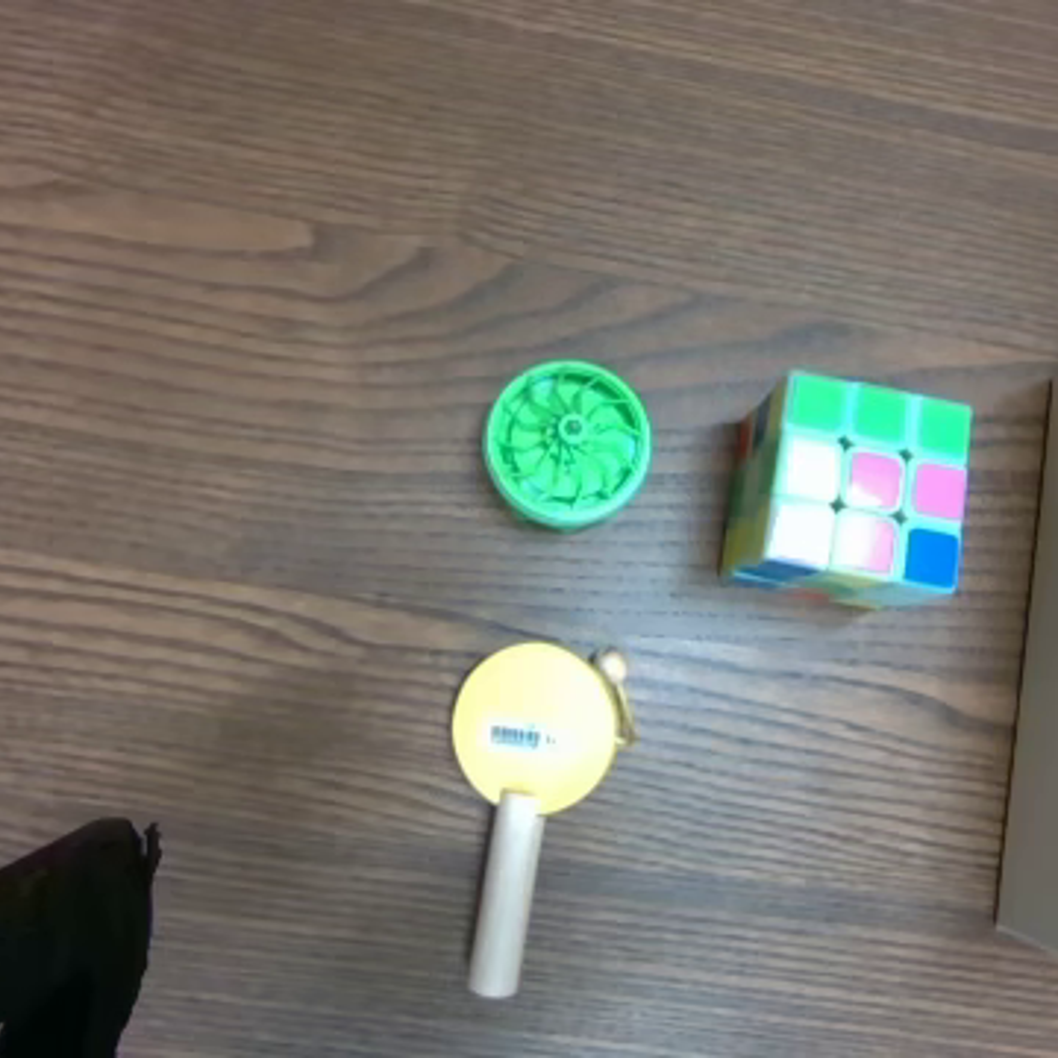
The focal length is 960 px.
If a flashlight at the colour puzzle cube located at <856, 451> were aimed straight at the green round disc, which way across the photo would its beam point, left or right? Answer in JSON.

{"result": "left"}

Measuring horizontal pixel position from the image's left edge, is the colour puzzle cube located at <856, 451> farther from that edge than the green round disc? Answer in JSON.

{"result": "yes"}

